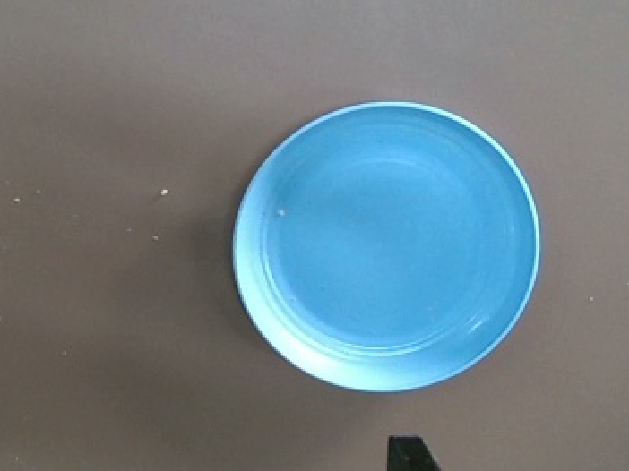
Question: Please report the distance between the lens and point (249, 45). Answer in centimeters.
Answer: Its depth is about 44 centimeters.

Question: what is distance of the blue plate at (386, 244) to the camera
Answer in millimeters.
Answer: The blue plate at (386, 244) sits about 482 millimeters away.

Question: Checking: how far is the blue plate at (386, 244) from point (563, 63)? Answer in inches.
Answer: Somewhere around 6 inches.

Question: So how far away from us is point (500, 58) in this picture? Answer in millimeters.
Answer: Roughly 459 millimeters from the viewpoint.

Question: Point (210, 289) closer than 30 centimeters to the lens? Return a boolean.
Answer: false

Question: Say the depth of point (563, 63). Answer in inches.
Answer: Looks like 18 inches.

